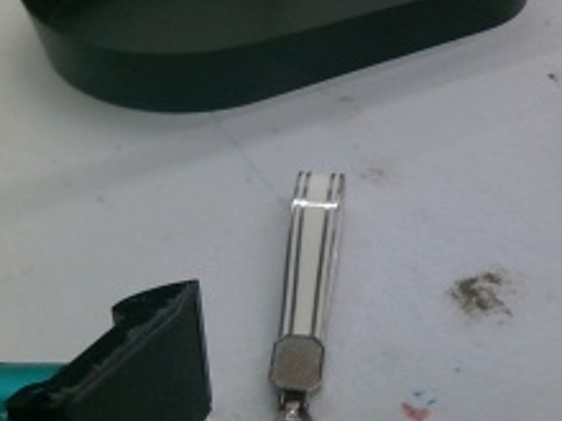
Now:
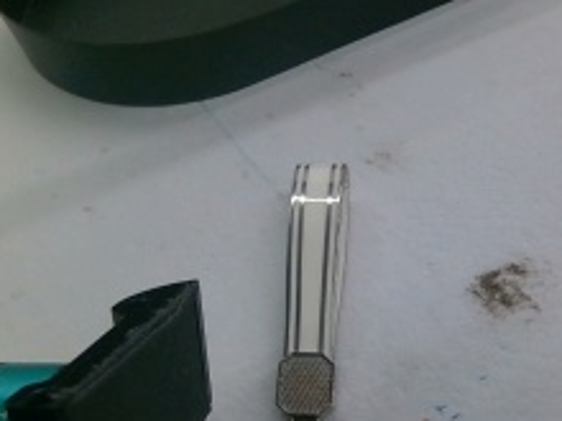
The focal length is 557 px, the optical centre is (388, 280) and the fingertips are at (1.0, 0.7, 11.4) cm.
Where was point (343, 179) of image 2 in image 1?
[341, 188]
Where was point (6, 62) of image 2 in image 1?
[27, 62]
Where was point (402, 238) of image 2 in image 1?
[390, 244]
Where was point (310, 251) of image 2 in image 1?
[308, 248]
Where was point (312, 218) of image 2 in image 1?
[312, 219]
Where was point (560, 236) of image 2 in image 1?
[532, 252]
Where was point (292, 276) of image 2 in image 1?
[290, 269]
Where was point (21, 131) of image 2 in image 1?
[39, 124]
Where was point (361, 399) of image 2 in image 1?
[346, 382]
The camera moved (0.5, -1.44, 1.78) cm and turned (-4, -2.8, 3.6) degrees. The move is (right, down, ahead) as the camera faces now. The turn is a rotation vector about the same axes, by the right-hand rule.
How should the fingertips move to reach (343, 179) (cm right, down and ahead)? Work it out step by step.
Match in image 1: (341, 188)
Lens distortion: small
Without the rotation = (341, 188) rotated by (4, 2.8, -3.6) degrees = (361, 150)
Shift in y = 150 − 179 = -29 px
Pixels from centre = 150 − 280 = -130 px
Depth = (focal length × move down − pixels from centre × move ahead) ÷ shift = (557 × (-1.44) − (-130) × 1.78) ÷ (-29) = (-802.08 − (-231.4)) ÷ (-29) = -570.68 ÷ (-29) = 19.7 cm
Right of the camera = (x − centre x) × depth ÷ focal length = (343 − 388) × 19.7 ÷ 557 = -1.6 cm
Down from the camera = (y − centre y) × depth ÷ focal length = (179 − 280) × 19.7 ÷ 557 = -3.6 cm
From the fingertips = (right, down, depth) − fingertips = (-1.6, -3.6, 19.7) − (1.0, 0.7, 11.4) = (-2.6, -4.3, 8.3) cm
Is that point where the fingertips would close? no
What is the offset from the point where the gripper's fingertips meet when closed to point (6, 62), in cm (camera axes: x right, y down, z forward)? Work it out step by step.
Match in image 1: (27, 62)
Lens distortion: small
Without the rotation = (27, 62) rotated by (4, 2.8, -3.6) degrees = (41, 46)
Shift in x = 41 − 6 = 35 px
Pixels from centre = 41 − 388 = -347 px
Depth = (focal length × move right − pixels from centre × move ahead) ÷ shift = (557 × 0.5 − (-347) × 1.78) ÷ 35 = (278.5 − (-617.66)) ÷ 35 = 896.16 ÷ 35 = 25.6 cm
Right of the camera ≈ -17.8 cm
Down from the camera ≈ -10.2 cm
From the fingertips = (right, down, depth) − fingertips = (-17.8, -10.2, 25.6) − (1.0, 0.7, 11.4) = (-18.8, -10.9, 14.2) cm
Is that point where the fingertips would close? no
